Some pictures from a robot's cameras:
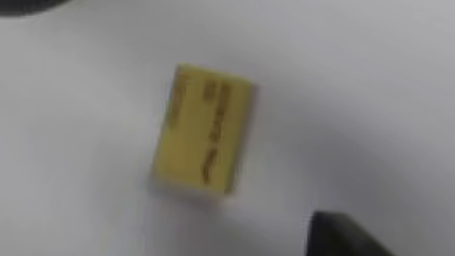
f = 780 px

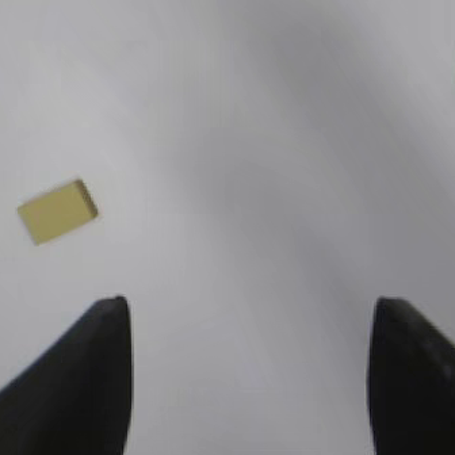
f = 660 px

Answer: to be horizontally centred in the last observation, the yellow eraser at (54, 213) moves right.
